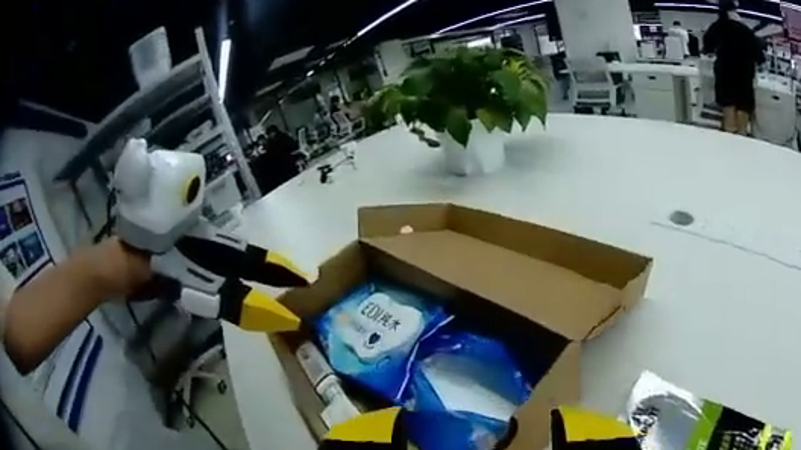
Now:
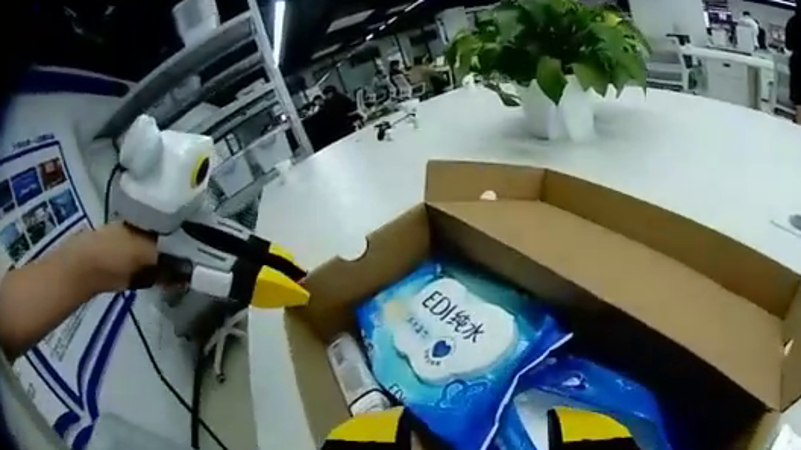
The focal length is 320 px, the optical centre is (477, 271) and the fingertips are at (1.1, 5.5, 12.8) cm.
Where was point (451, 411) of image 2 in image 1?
[381, 373]
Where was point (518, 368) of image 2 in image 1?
[418, 339]
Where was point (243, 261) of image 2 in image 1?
[230, 283]
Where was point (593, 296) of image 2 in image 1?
[472, 293]
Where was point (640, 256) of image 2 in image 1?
[515, 263]
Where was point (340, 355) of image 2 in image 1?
[305, 354]
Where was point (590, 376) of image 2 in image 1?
[468, 341]
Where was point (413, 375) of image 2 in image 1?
[356, 358]
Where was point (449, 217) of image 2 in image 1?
[377, 249]
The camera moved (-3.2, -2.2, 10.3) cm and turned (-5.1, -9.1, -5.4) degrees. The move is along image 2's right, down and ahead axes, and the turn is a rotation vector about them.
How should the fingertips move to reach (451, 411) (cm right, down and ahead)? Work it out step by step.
Same point in image 1: (381, 373)
Lens distortion: small
Without the rotation = (381, 373) rotated by (5.1, 9.1, 5.4) degrees = (429, 333)
Shift in y = 333 - 411 = -78 px
Pixels from centre = 333 - 271 = 62 px
Depth = (focal length · move down - pixels from centre · move ahead) / shift = (320 · (-2.2) - 62 · 10.3) / (-78) = (-704 - 638.6) / (-78) = -1342.6 / (-78) = 17.2 cm
Right of the camera ≈ -1.5 cm
Down from the camera ≈ 8.1 cm
From the fingertips = (right, down, depth) - fingertips = (-1.5, 8.1, 17.2) - (1.1, 5.5, 12.8) = (-2.6, 2.6, 4.4) cm
Is that point where the fingertips would close? no
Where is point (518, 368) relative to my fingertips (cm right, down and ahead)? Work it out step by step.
Same point in image 1: (418, 339)
Lens distortion: small
Without the rotation = (418, 339) rotated by (5.1, 9.1, 5.4) degrees = (465, 305)
Shift in y = 305 - 368 = -63 px
Pixels from centre = 305 - 271 = 34 px
Depth = (focal length · move down - pixels from centre · move ahead) / shift = (320 · (-2.2) - 34 · 10.3) / (-63) = (-704 - 350.2) / (-63) = -1054.2 / (-63) = 16.7 cm
Right of the camera ≈ 2.3 cm
Down from the camera ≈ 5.3 cm
From the fingertips = (right, down, depth) - fingertips = (2.3, 5.3, 16.7) - (1.1, 5.5, 12.8) = (1.2, -0.2, 3.9) cm
Is that point where the fingertips would close? no
